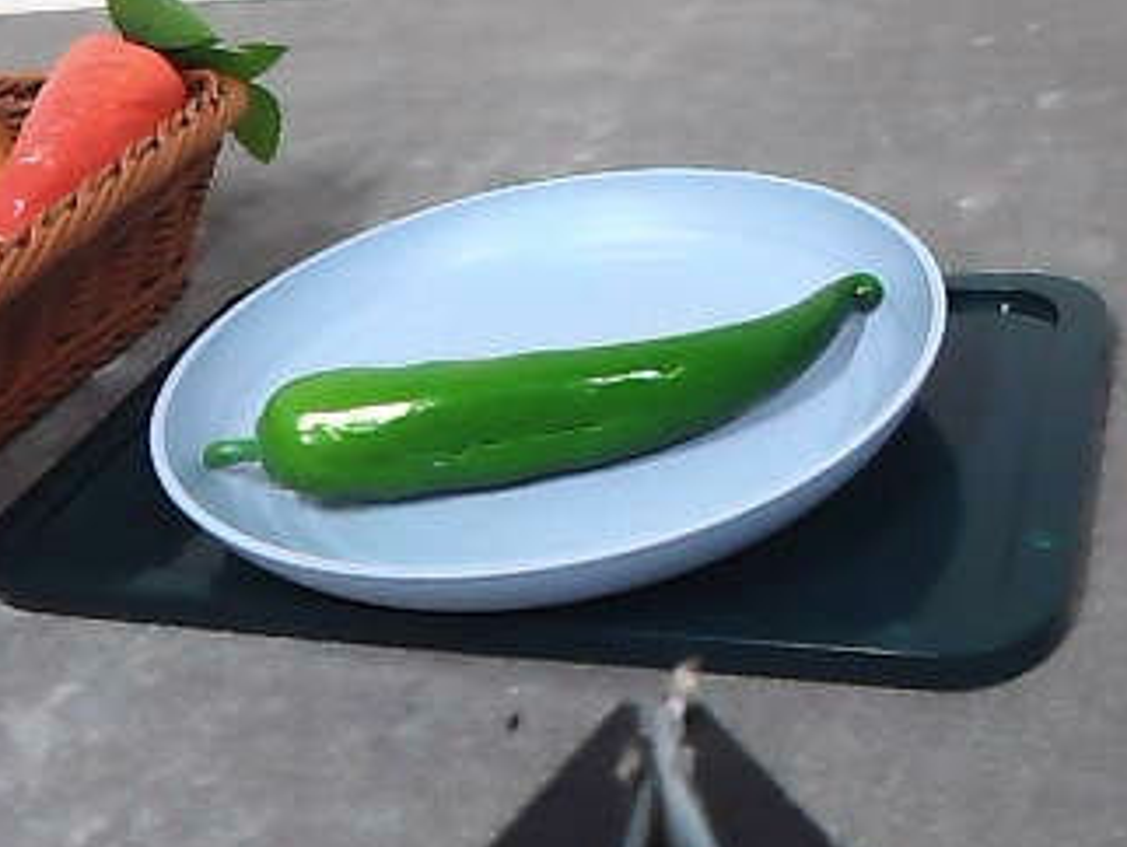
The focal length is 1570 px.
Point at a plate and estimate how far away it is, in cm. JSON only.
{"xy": [617, 253], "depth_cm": 46.8}
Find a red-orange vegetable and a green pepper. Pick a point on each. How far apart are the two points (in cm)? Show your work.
Red-orange vegetable: pixel (106, 96), depth ~ 48.0 cm
Green pepper: pixel (355, 435), depth ~ 36.9 cm
Gap across the image ~ 14.1 cm
Depth gap = 48.0 - 36.9 = 11.1 cm
Total distance = sqrt(gap across the image**2 + depth gap**2) = sqrt(14.1**2 + 11.1**2) = 17.9 cm
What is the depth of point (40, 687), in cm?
35.7
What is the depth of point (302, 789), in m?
0.32
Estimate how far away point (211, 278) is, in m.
0.54
